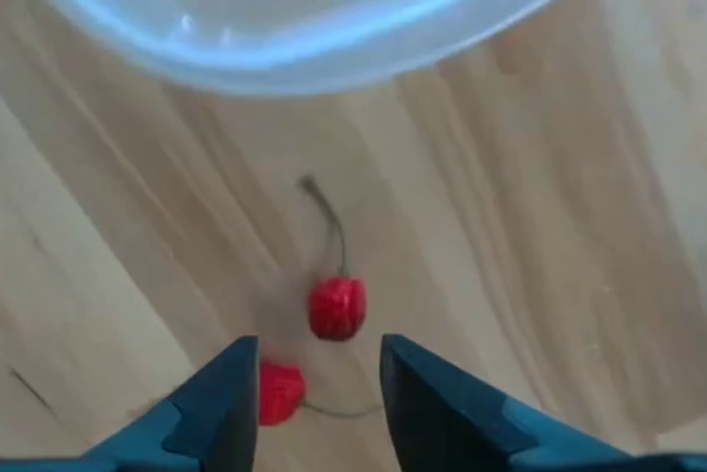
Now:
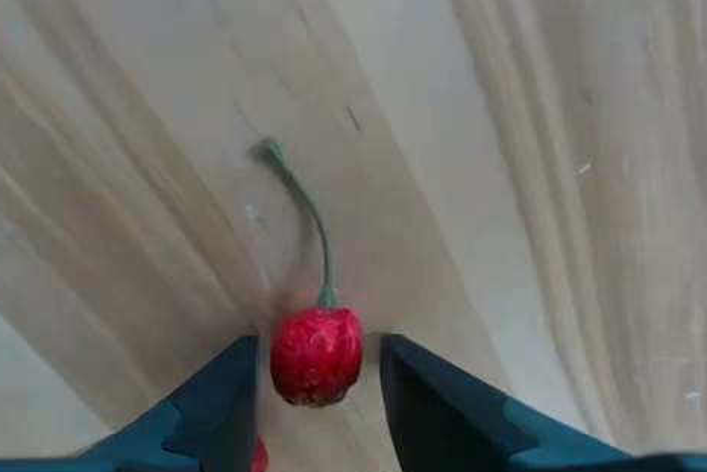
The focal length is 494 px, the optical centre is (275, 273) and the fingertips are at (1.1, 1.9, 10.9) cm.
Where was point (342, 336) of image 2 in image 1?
[353, 295]
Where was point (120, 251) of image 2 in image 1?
[215, 243]
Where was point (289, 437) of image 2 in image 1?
[318, 366]
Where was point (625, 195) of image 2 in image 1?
[524, 209]
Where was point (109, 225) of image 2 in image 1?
[210, 226]
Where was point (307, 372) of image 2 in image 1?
[330, 319]
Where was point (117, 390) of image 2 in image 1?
[204, 334]
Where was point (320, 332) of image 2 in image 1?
[340, 293]
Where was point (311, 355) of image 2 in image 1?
[333, 308]
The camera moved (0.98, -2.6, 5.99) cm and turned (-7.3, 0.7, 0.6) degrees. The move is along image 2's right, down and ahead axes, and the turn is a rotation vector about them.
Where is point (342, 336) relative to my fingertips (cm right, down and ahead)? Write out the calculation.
Same point in image 1: (353, 295)
Lens distortion: small
With the camera's turn undone = (353, 295) rotated by (7.3, -0.7, -0.6) degrees = (347, 231)
Shift in y = 231 − 336 = -105 px
Pixels from centre = 231 − 273 = -42 px
Depth = (focal length × move down − pixels from centre × move ahead) ÷ shift = (494 × (-2.6) − (-42) × 5.99) ÷ (-105) = (-1284.4 − (-251.58)) ÷ (-105) = -1032.82 ÷ (-105) = 9.8 cm
Right of the camera = (x − centre x) × depth ÷ focal length = (342 − 275) × 9.8 ÷ 494 = 1.3 cm
Down from the camera = (y − centre y) × depth ÷ focal length = (336 − 273) × 9.8 ÷ 494 = 1.2 cm
From the fingertips = (right, down, depth) − fingertips = (1.3, 1.2, 9.8) − (1.1, 1.9, 10.9) = (0.2, -0.7, -1.1) cm
If I closed now, would that point be between the fingertips? yes
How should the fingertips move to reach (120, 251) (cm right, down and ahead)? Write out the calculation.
Same point in image 1: (215, 243)
Lens distortion: small
With the camera's turn undone = (215, 243) rotated by (7.3, -0.7, -0.6) degrees = (207, 180)
Shift in x = 207 − 120 = 87 px
Pixels from centre = 207 − 275 = -68 px
Depth = (focal length × move right − pixels from centre × move ahead) ÷ shift = (494 × 0.98 − (-68) × 5.99) ÷ 87 = (484.12 − (-407.32)) ÷ 87 = 891.44 ÷ 87 = 10.2 cm
Right of the camera = (x − centre x) × depth ÷ focal length = (120 − 275) × 10.2 ÷ 494 = -3.2 cm
Down from the camera = (y − centre y) × depth ÷ focal length = (251 − 273) × 10.2 ÷ 494 = -0.5 cm
From the fingertips = (right, down, depth) − fingertips = (-3.2, -0.5, 10.2) − (1.1, 1.9, 10.9) = (-4.3, -2.4, -0.7) cm
If I closed now, would that point be between the fingertips? no
